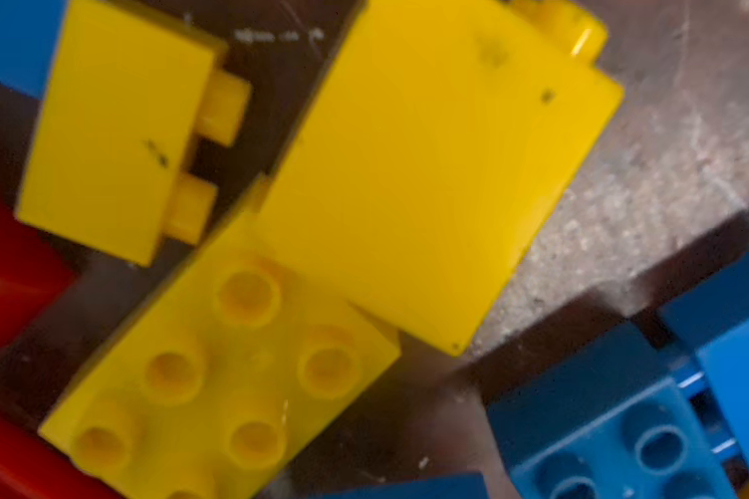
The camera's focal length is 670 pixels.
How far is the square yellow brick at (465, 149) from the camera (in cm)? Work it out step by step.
Actual size: about 3.2 cm
Edges: (329, 66), (555, 204)
Size in pixels = sqrt((555 - 329)^2 + (204 - 66)^2) = 265 px
Distance = focal length * actual size / size in pixels = 670 * 3.2 / 265 = 8.1 cm
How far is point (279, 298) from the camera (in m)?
0.097
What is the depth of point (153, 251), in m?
0.099
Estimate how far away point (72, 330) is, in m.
0.119
